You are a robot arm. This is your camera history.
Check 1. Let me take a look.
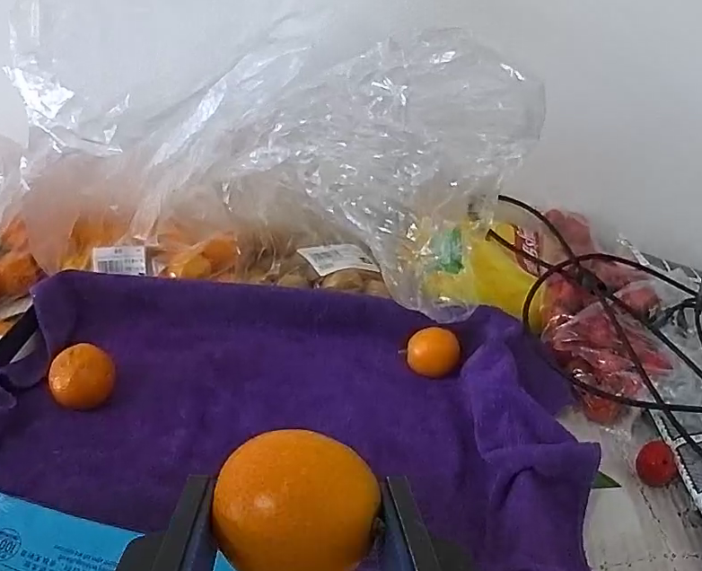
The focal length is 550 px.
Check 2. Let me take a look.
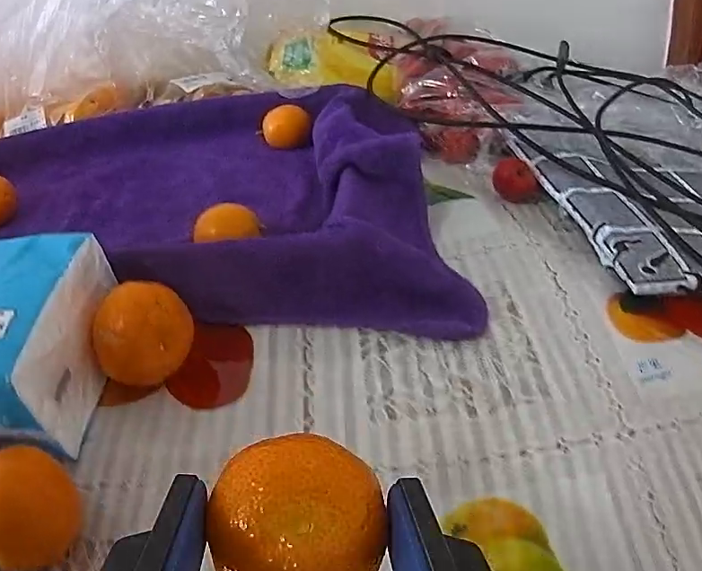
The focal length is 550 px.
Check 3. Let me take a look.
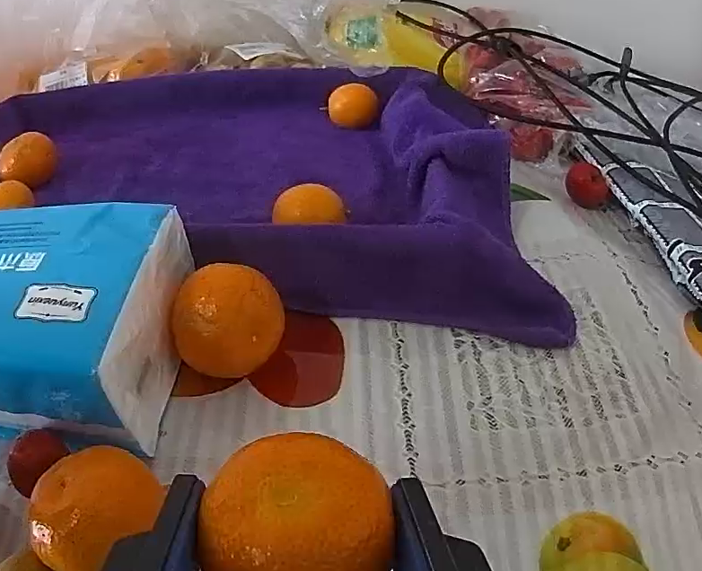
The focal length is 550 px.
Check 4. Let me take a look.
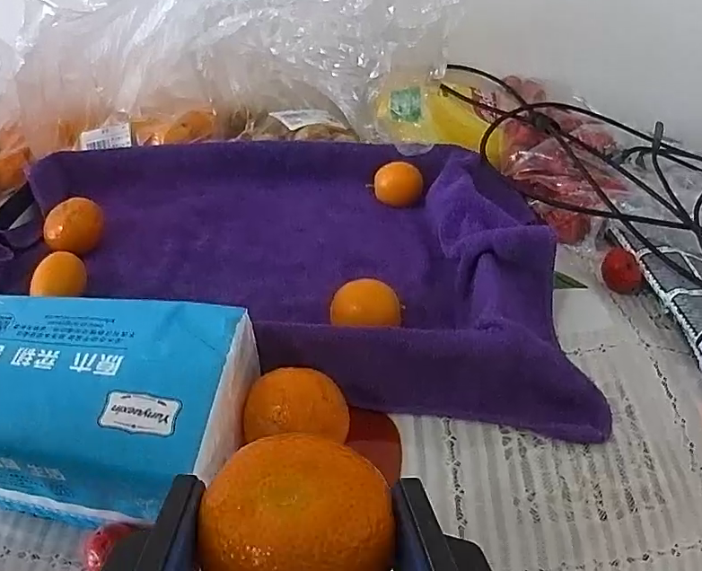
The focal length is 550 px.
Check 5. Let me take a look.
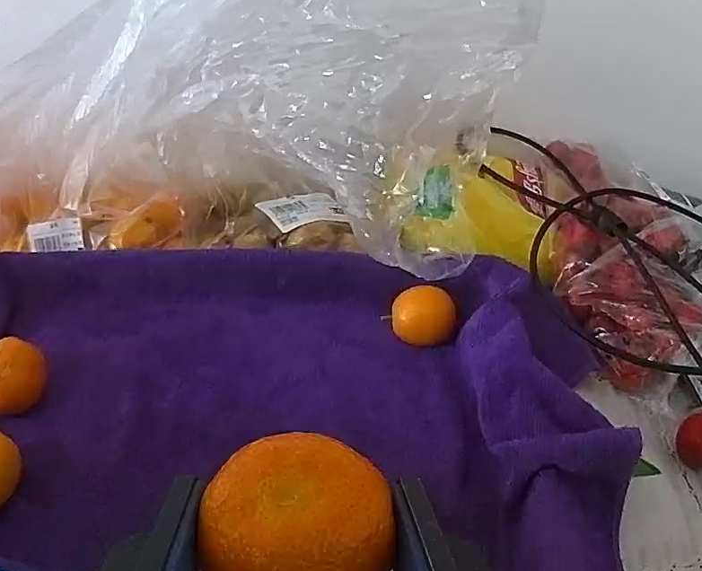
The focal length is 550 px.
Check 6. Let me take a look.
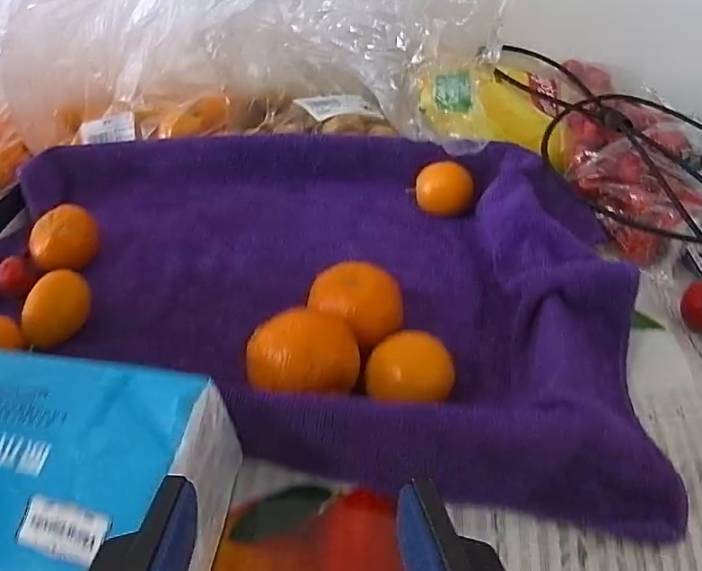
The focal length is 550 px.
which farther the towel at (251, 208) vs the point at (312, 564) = The towel at (251, 208).
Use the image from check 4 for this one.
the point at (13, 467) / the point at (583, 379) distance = 246 mm.
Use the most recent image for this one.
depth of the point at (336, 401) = 182 mm.
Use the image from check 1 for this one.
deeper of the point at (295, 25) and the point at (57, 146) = The point at (295, 25).
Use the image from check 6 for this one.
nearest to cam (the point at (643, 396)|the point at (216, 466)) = The point at (216, 466).
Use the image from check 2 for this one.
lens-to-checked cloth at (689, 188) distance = 320 mm.
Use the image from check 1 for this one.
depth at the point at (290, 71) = 296 mm.
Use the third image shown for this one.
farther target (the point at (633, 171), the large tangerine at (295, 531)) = The point at (633, 171).
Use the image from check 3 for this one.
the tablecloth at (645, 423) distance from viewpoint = 196 mm.
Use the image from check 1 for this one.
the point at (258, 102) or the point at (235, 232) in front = The point at (258, 102).
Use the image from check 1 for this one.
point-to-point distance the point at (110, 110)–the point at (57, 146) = 44 mm.
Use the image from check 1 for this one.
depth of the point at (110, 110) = 211 mm.
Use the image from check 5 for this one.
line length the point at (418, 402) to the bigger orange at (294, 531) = 176 mm.
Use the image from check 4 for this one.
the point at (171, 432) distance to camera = 167 mm.
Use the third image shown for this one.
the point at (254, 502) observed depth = 96 mm.
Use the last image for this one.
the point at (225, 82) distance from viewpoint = 341 mm.
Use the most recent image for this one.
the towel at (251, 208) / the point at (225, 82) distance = 90 mm.
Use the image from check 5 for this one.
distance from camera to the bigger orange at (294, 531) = 92 mm.
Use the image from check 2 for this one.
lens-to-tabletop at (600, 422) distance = 196 mm.
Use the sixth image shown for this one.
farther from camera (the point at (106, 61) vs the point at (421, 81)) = The point at (106, 61).
